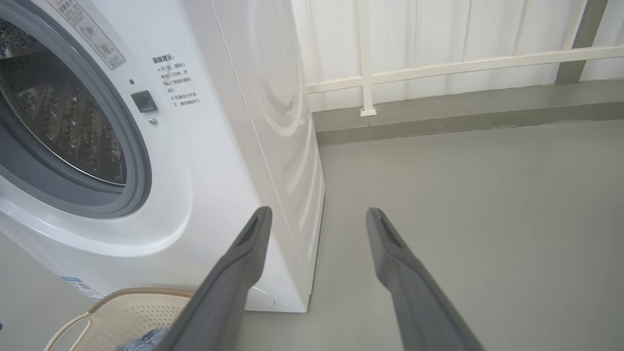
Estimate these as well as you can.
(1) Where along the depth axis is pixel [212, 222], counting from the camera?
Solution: ~12.7 in
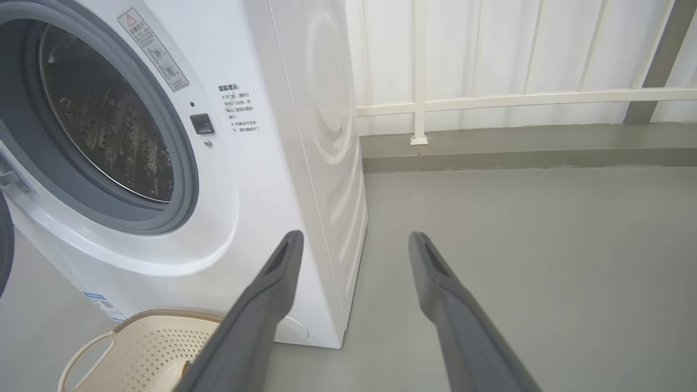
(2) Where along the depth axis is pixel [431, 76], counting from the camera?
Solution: ~37.0 in
